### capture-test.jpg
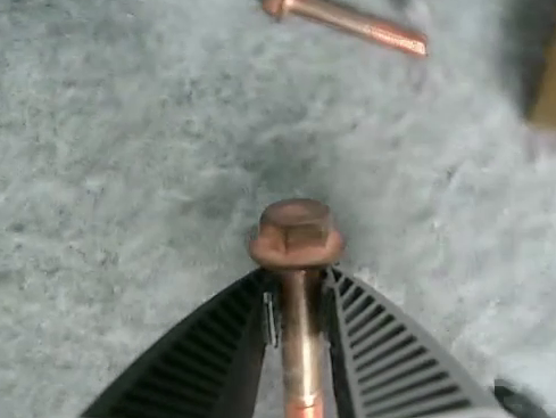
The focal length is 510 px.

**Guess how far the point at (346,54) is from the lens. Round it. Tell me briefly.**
Depth: 23 cm.

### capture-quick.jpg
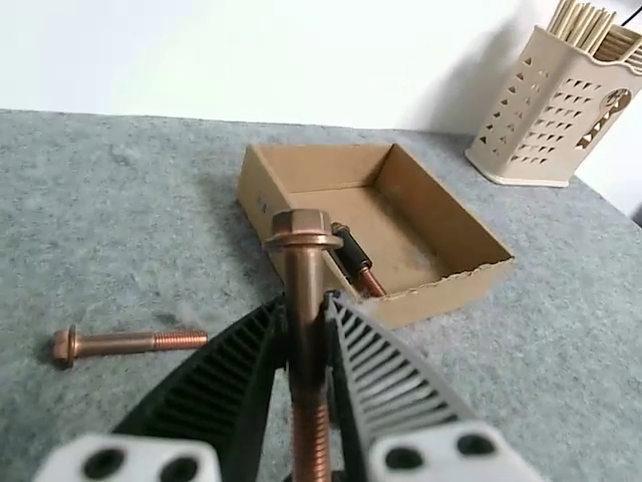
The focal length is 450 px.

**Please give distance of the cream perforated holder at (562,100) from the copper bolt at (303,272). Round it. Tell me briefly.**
I get 47 cm.

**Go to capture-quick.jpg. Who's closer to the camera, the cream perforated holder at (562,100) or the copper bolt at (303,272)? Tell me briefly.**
The copper bolt, I think.

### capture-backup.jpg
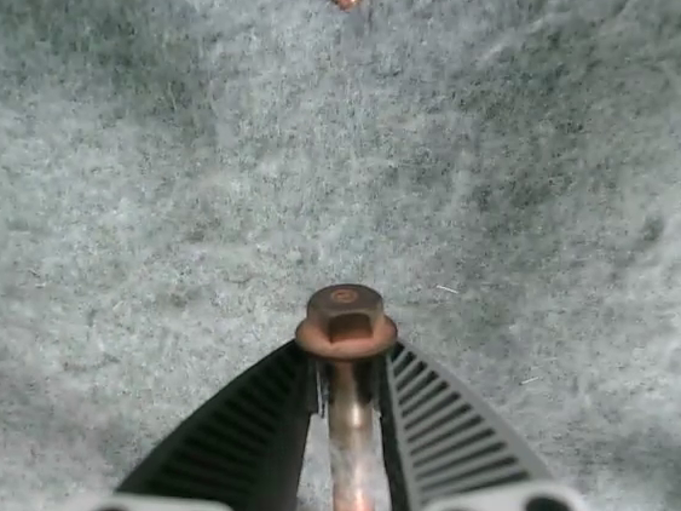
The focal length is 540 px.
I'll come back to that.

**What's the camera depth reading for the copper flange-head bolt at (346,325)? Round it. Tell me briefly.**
11 cm, roughly.

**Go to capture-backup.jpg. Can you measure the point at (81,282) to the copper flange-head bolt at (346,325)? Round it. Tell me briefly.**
Straight line: 15 cm.

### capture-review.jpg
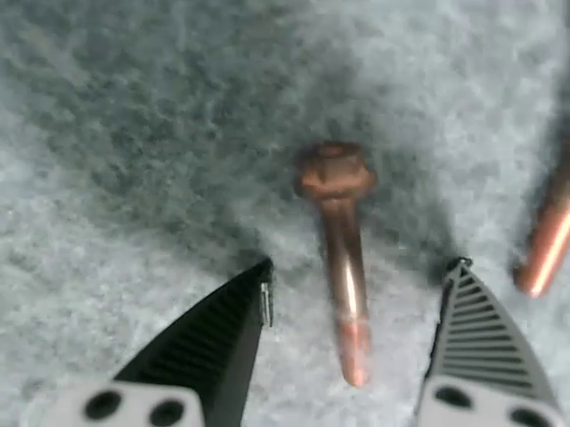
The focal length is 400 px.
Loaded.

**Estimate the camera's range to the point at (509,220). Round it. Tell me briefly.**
Roughly 11 cm.

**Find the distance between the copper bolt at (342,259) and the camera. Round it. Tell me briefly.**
Its depth is about 11 cm.

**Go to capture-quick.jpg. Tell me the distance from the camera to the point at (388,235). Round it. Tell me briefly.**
About 39 cm from the camera.

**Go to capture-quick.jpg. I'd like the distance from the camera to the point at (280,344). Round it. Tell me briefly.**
Estimated at 11 cm.

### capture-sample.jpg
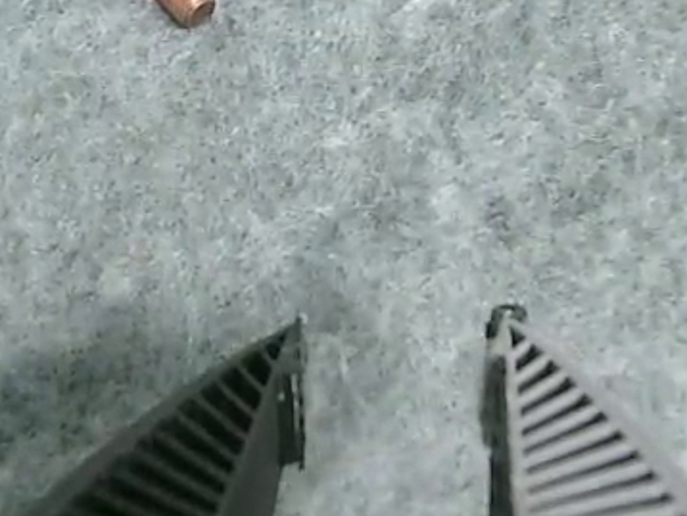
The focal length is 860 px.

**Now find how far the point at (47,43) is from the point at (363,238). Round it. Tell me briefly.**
Around 8 cm, point to point.

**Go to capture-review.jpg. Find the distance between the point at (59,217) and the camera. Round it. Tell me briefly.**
I'd estimate 10 cm.

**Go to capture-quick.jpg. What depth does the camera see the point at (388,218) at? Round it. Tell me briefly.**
41 cm, roughly.

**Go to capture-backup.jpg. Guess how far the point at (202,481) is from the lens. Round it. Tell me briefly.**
The depth is 8 cm.

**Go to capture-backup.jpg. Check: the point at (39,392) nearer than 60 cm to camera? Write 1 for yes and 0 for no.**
1

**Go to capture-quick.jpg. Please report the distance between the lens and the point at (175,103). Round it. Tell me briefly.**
It's roughly 42 cm from the lens.

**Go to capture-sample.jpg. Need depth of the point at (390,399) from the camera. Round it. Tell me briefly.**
The camera is 16 cm from the point at (390,399).

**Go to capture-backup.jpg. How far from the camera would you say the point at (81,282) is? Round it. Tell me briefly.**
Approximately 22 cm.

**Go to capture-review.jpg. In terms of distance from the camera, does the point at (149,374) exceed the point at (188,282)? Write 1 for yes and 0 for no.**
0

